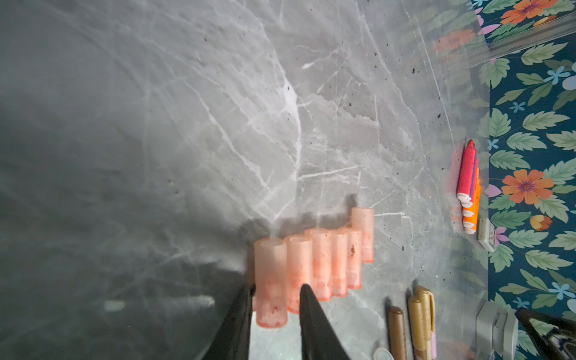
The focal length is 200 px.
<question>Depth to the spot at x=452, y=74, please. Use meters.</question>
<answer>roughly 0.317 meters</answer>
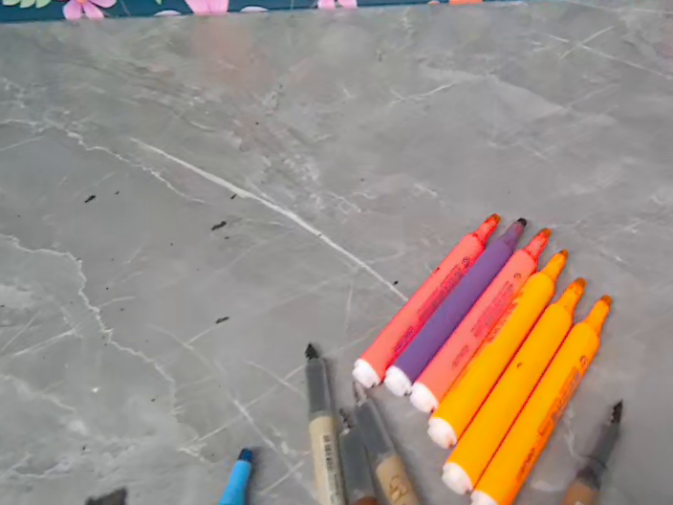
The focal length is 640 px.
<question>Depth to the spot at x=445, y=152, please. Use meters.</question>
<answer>roughly 0.428 meters</answer>
